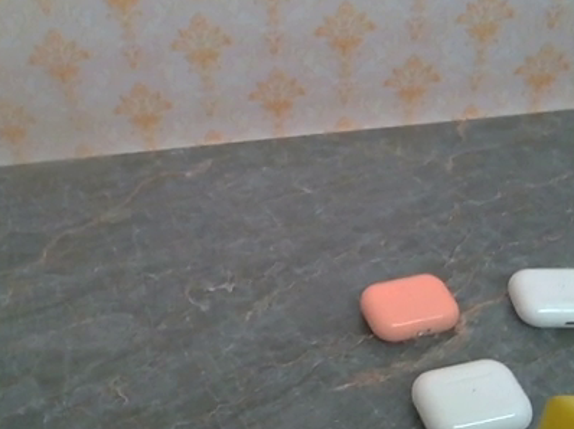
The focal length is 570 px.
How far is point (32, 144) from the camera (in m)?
0.612
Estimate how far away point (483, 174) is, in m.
0.513
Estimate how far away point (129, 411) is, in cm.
34.2
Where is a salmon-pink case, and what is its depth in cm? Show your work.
Pixel: (410, 305)
Edges: (364, 318), (453, 297)
Size in pixels = √((453 - 364)² + (318 - 297)²) = 91 px
Physical size ≈ 6.0 cm
Distance = focal length × physical size / size in pixels = 570 × 6.0 / 91 = 37.6 cm
